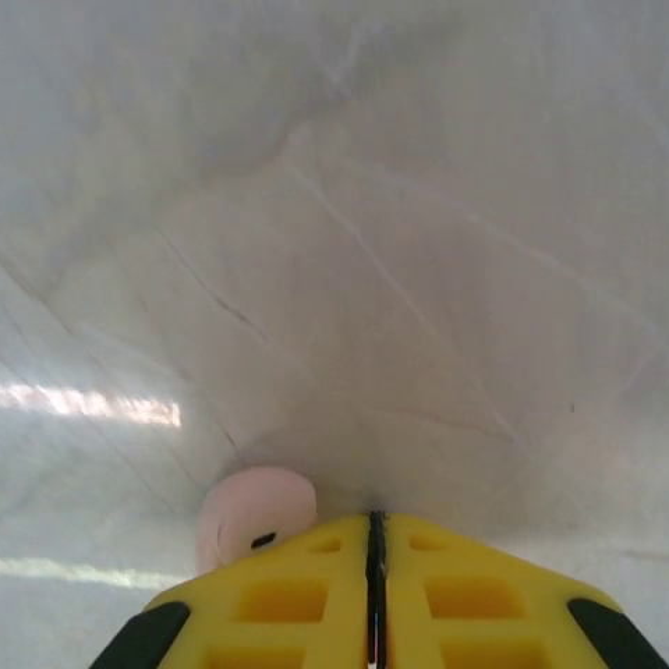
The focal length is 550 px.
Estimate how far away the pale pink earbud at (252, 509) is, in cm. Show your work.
Actual size ≈ 1.9 cm
Opposite edges: (198, 534), (311, 484)
Size in the image = sqrt((311 - 198)^2 + (534 - 484)^2) = 124 px
Distance from the camera = focal length * actual size / size in the image = 550 * 1.9 / 124 = 8.4 cm
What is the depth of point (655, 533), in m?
0.10
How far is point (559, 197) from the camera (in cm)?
7.3
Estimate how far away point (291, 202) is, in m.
0.07
